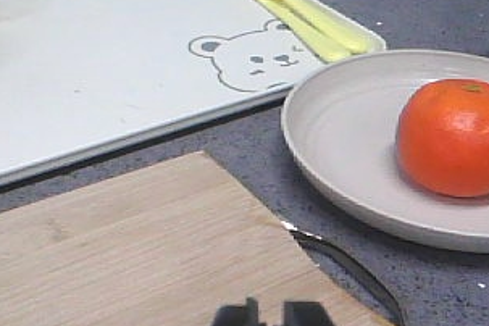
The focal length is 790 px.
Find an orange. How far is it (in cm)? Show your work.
Position in the image: (463, 131)
Edges: (463, 79), (463, 196)
Span in the image = 196 - 79 = 117 px
Actual span ≈ 6.3 cm
Distance = focal length × actual span / span in the image = 790 × 6.3 / 117 = 42.5 cm
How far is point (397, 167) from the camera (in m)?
0.463
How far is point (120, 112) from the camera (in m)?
0.496
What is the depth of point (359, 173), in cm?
45.5
